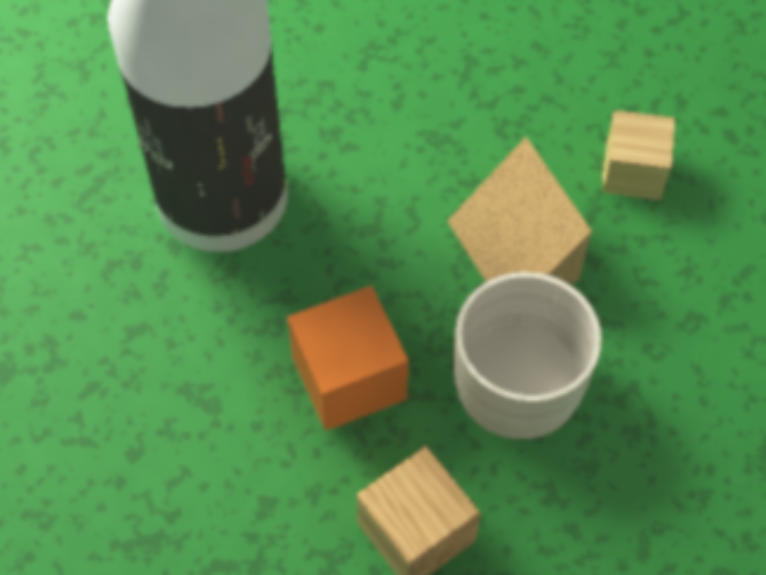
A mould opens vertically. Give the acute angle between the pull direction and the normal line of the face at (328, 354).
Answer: 0 deg
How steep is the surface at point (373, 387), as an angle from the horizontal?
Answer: 89 deg
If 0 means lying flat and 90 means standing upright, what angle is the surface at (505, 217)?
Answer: 49 deg
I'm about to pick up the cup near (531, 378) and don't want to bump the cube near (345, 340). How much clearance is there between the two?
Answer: 23 millimetres
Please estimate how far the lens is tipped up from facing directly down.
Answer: 29 deg
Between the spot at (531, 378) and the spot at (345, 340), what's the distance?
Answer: 97 millimetres
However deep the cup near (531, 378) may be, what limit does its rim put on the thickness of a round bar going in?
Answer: 61 millimetres
